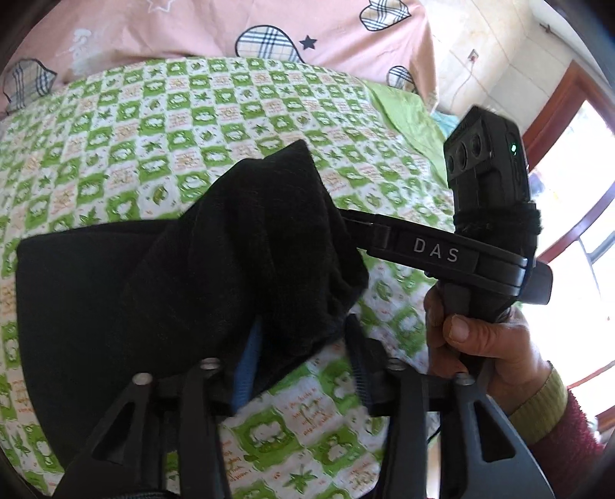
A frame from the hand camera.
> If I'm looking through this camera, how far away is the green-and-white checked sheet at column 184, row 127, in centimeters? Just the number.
26.6
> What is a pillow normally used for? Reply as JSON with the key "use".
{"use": "resting the head on while sleeping or lying down"}
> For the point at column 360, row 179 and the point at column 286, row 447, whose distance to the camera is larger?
point at column 360, row 179
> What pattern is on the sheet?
It has a green and white checked pattern with small frogs and plants in the squares.
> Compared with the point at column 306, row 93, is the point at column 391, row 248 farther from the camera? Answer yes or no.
No.
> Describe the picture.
A hand holds a black gripper device marked "DAS" over a bed with a green and white checked sheet, with its jaws near a piece of black fabric.
